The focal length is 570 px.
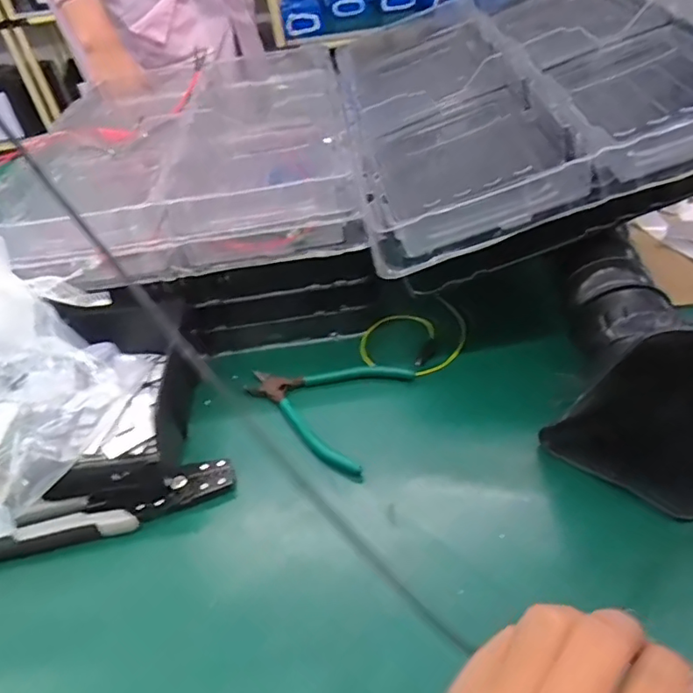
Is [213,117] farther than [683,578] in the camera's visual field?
Yes

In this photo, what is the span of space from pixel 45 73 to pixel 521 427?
8.510 feet

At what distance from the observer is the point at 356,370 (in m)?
0.528

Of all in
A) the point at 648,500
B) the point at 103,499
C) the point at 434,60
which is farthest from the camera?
the point at 434,60

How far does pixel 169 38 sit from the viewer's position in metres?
1.079

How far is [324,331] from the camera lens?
0.570 m

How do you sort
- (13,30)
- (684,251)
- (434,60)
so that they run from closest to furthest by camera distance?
(684,251)
(434,60)
(13,30)

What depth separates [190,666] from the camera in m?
0.357

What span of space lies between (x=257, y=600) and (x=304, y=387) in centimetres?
19.1

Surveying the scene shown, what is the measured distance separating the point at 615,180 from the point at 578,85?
0.667 feet

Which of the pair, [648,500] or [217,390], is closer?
[648,500]

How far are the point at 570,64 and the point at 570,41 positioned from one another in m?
0.023

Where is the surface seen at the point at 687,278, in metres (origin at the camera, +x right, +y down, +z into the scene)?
(0.355, -0.072, 0.588)

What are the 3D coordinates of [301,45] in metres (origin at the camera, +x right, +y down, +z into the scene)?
(-0.127, -0.853, 1.594)

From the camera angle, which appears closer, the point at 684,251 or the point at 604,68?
the point at 604,68

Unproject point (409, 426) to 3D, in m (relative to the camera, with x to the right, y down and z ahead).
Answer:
(0.053, 0.067, 0.484)

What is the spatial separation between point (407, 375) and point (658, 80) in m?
0.333

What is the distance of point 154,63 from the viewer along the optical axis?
1089 millimetres

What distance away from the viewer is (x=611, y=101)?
0.487 metres

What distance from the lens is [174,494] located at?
0.442m

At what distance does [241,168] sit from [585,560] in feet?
1.623

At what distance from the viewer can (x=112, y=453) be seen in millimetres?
450

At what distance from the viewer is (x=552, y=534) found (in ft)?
1.338
